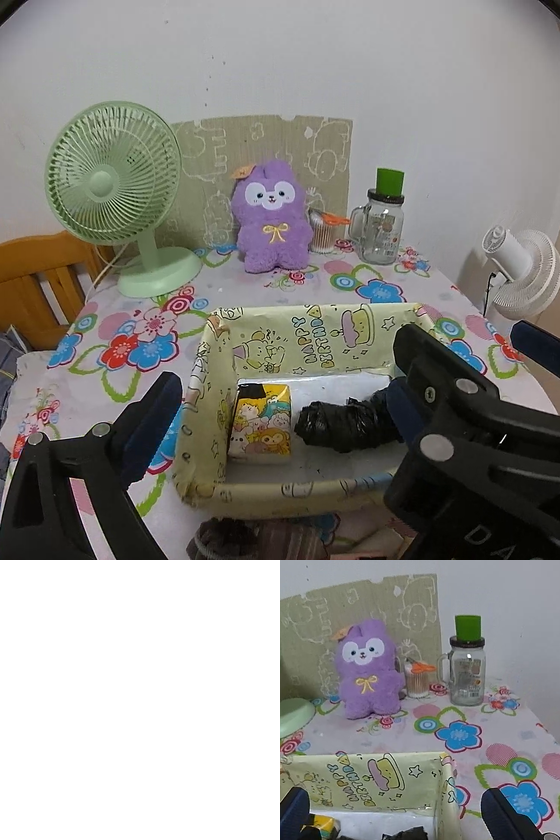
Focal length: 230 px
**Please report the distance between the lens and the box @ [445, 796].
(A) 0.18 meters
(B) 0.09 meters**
A

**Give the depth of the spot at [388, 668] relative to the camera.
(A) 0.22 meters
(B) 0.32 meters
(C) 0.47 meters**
C

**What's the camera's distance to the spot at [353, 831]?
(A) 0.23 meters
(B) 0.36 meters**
A

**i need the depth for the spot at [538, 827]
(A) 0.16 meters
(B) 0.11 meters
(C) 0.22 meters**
C

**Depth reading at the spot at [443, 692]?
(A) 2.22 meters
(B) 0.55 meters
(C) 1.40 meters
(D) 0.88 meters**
B

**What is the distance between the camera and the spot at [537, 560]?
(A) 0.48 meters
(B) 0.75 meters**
A

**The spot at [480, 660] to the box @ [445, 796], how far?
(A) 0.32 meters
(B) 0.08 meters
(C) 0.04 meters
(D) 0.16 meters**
A

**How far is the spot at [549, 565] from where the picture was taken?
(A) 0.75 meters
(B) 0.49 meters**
B

